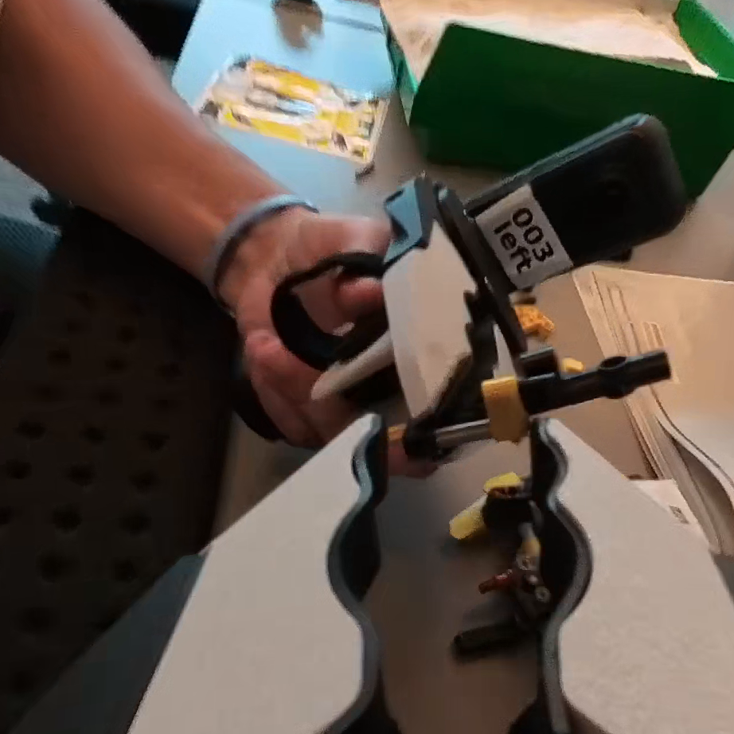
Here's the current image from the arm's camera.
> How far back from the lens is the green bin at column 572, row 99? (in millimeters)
approximately 520mm
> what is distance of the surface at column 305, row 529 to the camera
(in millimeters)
approximately 98mm
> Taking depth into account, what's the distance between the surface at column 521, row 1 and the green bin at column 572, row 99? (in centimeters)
approximately 17.9cm
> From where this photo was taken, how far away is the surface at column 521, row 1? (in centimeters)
approximately 64.7cm
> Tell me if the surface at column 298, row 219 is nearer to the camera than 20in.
yep
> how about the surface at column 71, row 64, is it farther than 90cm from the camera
nope
